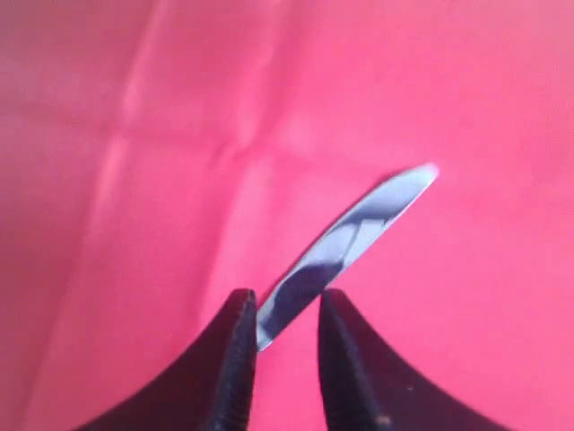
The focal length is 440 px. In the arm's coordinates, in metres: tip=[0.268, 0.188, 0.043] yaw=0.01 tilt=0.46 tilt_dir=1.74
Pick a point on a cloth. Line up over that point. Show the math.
Cloth: pixel (186, 139)
Spot straight below the gripper: (297, 296)
Error right in the image ≈ -0.050 m
Error up in the image ≈ 0.066 m
Image right, in the arm's axes = (cos(yaw), sin(yaw)) = (cos(0.01), sin(0.01)) = (1.000, 0.010)
Image up, in the arm's axes = (-sin(yaw), cos(yaw)) = (-0.010, 1.000)
Move = error right × image right + error up × image up = -0.050 × (1.000, 0.010) + 0.066 × (-0.010, 1.000) = (-0.051, 0.066) m
New position = tip + move = (0.268, 0.188) + (-0.051, 0.066) = (0.217, 0.254) m
Length of the move = √((-0.051)² + 0.066²) = 0.083 m
Lined up to begin with (within 0.02 m)? 0.083 ≥ 0.02, so no
